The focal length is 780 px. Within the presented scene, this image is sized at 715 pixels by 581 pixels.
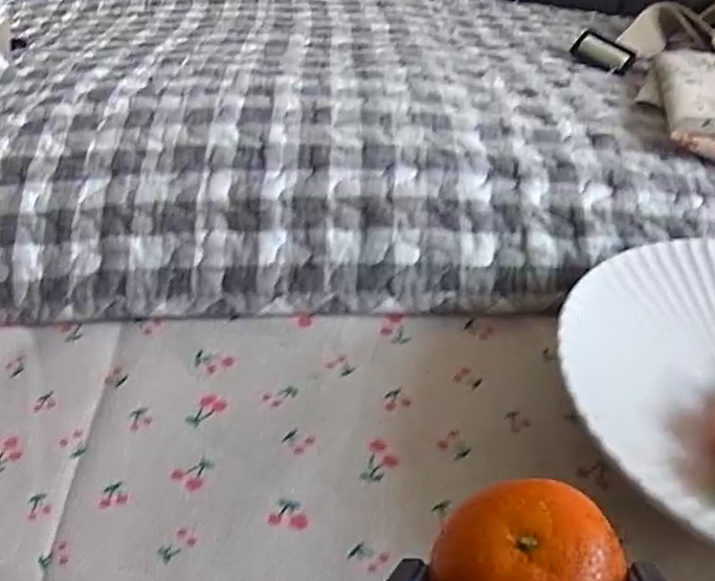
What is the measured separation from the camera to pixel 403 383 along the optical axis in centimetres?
32.5

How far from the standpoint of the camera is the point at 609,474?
11.03 inches

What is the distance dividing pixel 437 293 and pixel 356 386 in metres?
0.064

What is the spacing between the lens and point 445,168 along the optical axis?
0.384 metres

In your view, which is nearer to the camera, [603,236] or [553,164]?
[603,236]

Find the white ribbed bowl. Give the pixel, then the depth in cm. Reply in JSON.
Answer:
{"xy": [676, 320], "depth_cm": 32.9}

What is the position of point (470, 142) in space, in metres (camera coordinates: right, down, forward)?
(0.057, -0.078, 0.402)

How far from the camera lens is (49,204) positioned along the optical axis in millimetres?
369

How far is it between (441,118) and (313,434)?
0.198 m

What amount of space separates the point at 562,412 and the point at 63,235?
24.9cm

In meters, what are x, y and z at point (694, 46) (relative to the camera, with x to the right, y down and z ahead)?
(0.302, -0.238, 0.659)

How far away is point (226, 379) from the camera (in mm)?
333

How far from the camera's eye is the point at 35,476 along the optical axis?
28.6 centimetres

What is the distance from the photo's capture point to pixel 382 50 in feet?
1.775

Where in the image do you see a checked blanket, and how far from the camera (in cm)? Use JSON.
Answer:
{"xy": [205, 174], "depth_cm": 37.9}

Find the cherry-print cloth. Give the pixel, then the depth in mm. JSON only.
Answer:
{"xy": [17, 488], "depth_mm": 280}

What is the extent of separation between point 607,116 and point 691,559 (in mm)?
290

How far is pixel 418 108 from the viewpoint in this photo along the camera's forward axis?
1.398ft

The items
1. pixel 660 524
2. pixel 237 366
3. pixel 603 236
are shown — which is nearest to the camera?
pixel 660 524

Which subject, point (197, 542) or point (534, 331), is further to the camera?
point (534, 331)
